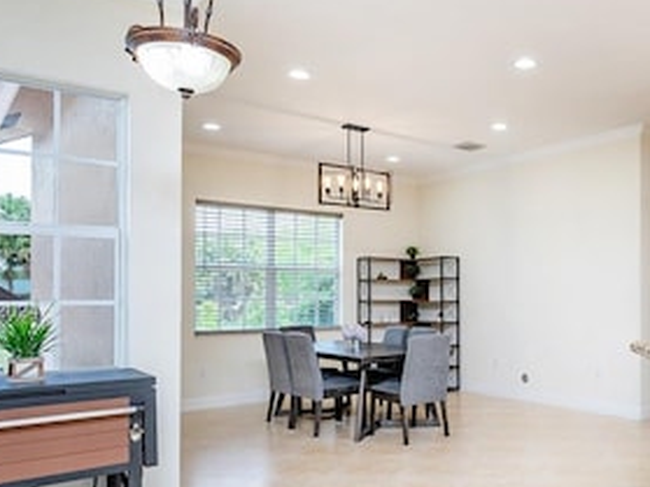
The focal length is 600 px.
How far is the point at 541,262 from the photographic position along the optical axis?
21.2ft

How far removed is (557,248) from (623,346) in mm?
1353

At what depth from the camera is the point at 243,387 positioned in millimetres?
7264

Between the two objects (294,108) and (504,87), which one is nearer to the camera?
(504,87)

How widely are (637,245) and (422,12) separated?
325 centimetres

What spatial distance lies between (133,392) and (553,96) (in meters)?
3.73

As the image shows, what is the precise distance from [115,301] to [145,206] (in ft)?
1.70

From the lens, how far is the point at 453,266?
774cm

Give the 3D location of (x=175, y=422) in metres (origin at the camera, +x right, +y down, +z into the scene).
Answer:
(-0.75, 0.99, 3.50)

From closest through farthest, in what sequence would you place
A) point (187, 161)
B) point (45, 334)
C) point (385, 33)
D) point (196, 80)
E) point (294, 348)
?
1. point (196, 80)
2. point (45, 334)
3. point (385, 33)
4. point (294, 348)
5. point (187, 161)

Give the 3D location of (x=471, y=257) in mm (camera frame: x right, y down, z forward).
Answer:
(1889, 180, 7474)

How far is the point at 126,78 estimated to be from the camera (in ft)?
11.8

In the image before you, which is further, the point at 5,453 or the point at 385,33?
the point at 385,33

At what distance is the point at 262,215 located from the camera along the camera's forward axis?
299 inches

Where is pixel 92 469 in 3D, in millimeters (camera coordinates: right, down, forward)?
(-970, 1014, 2918)

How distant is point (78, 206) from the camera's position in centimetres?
358

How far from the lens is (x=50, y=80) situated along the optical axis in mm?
3492

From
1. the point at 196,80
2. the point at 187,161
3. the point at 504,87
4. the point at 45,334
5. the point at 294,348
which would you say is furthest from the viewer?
the point at 187,161

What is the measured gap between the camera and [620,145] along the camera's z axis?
220 inches

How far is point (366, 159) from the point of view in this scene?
7498 mm

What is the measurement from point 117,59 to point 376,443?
319cm

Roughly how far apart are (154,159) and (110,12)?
747 millimetres

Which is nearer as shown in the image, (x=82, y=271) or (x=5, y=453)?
(x=5, y=453)
